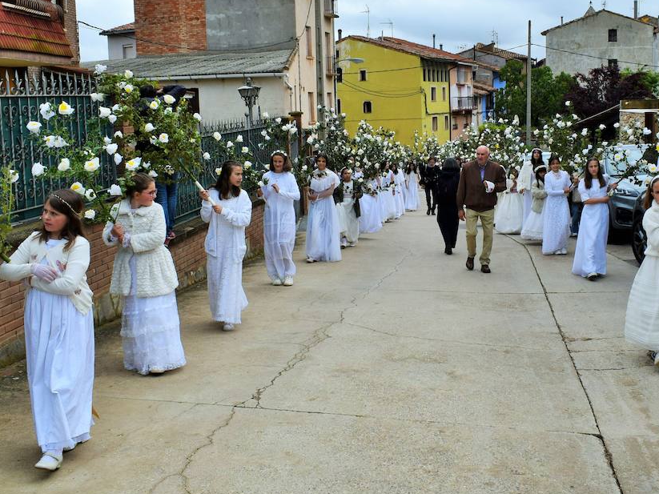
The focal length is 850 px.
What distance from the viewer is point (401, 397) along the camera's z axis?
669 cm

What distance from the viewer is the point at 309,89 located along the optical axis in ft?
124

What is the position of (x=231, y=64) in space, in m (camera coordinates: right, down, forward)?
(-3.65, -6.84, 31.73)

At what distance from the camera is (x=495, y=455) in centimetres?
546

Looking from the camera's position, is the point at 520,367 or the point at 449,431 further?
the point at 520,367

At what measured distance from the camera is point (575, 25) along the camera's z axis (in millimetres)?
68716

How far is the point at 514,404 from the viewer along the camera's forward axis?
257 inches

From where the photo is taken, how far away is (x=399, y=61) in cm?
6634

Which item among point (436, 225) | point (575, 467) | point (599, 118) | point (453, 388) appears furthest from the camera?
point (599, 118)

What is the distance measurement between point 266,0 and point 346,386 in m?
29.6

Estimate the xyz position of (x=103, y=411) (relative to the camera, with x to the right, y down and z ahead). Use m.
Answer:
(-1.68, 1.22, 6.52)

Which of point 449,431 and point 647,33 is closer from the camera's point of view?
point 449,431

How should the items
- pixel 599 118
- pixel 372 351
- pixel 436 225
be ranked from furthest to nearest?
pixel 599 118 > pixel 436 225 > pixel 372 351

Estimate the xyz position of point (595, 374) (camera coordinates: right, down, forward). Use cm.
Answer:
(232, 111, 738)

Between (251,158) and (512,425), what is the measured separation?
9.99 meters

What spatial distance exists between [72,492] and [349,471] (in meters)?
1.61

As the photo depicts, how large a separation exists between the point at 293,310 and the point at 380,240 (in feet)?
29.3

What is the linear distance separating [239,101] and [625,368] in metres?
24.4

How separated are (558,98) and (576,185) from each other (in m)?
44.0

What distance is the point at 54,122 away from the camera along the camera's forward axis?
885 cm

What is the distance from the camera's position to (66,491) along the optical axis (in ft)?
16.6

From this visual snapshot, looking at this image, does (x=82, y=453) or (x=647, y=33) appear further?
(x=647, y=33)

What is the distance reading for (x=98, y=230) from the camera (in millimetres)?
9428
